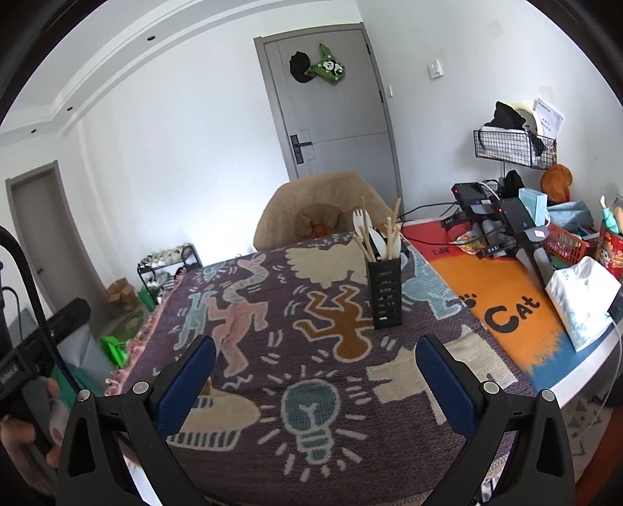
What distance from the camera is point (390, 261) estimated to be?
294 mm

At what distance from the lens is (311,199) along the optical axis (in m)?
0.866

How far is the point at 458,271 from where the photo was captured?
42.6 centimetres

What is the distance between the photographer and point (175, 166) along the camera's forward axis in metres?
1.582

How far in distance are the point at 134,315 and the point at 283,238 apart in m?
2.138

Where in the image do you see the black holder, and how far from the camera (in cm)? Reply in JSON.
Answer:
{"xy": [385, 291], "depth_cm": 31.6}

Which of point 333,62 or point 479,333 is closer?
point 479,333

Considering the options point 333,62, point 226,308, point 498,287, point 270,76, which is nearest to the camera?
point 498,287

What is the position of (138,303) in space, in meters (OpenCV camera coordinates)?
(-1.954, 0.387, 2.105)

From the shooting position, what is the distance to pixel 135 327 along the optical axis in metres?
1.758

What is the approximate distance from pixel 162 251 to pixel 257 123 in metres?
1.422

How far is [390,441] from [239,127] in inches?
74.52

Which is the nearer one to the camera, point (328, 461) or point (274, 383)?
point (328, 461)

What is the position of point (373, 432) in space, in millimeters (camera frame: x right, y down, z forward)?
(64, 180, 213)

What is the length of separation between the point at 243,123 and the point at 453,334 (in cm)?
181.0

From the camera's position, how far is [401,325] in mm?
344

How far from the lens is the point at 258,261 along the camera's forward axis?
662mm

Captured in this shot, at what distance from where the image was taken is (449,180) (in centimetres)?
100.8
